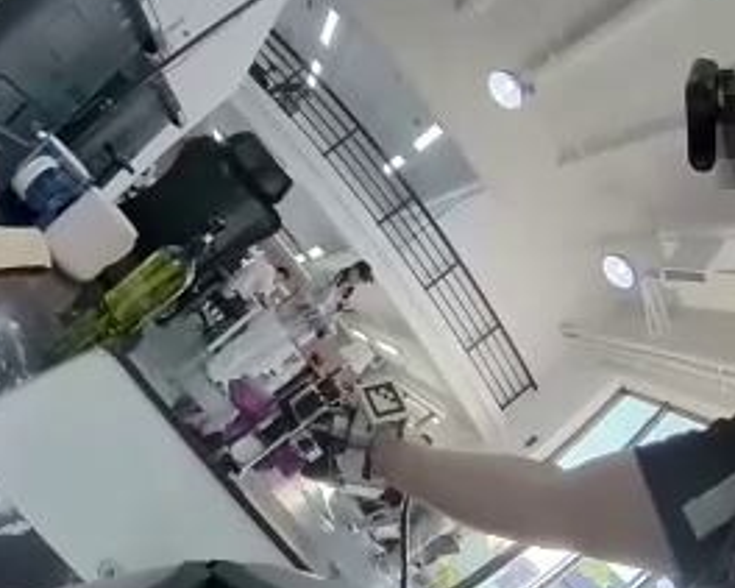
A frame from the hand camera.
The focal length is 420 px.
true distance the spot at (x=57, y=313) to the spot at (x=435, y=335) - 5.93 metres
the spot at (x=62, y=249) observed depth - 0.40 metres
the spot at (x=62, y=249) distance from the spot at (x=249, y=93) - 5.87 metres
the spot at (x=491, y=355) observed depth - 6.38 metres
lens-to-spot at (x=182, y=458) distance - 0.41 metres
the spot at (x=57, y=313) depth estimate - 0.32 metres
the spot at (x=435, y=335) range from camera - 6.10 metres
